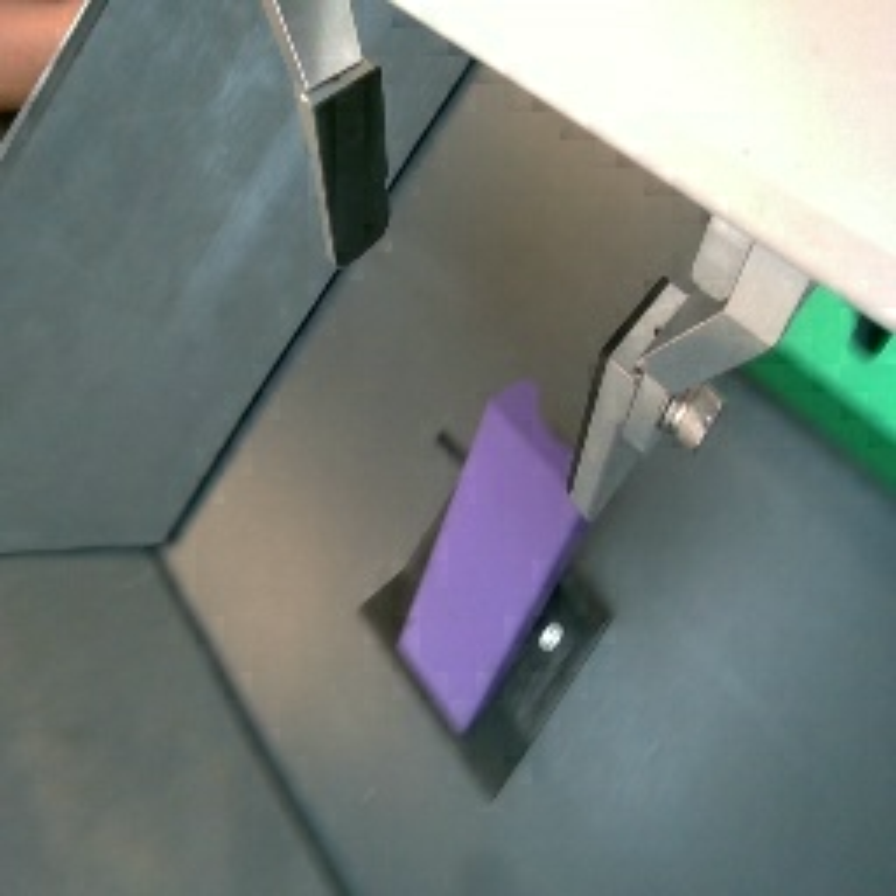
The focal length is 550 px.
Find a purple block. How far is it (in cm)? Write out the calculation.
Position in the image: (512, 526)
Edges: (443, 711), (548, 432)
Apparent size = √((548 - 443)² + (711 - 432)²) = 298 px
True size ≈ 15.2 cm
Distance from the camera = focal length · true size / apparent size = 550 · 15.2 / 298 = 28.1 cm
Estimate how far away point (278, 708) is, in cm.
40.5
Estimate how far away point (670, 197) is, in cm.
36.7
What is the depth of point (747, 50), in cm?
7.0
